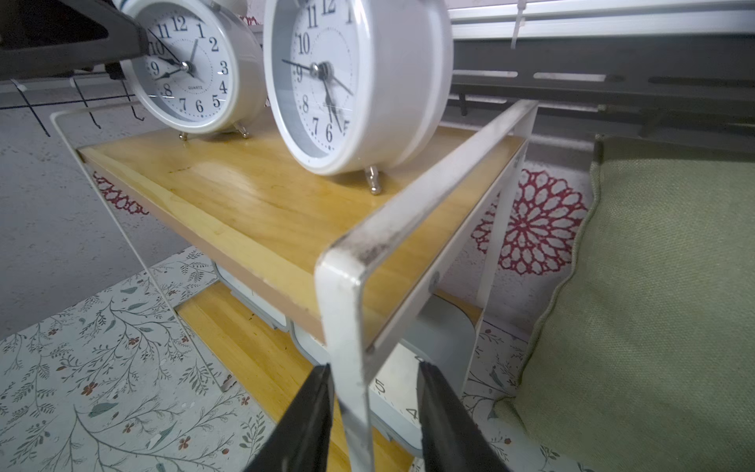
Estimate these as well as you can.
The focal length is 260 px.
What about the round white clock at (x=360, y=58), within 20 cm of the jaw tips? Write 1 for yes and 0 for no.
1

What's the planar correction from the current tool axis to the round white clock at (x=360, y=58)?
left by 0.6 cm and up by 9.7 cm

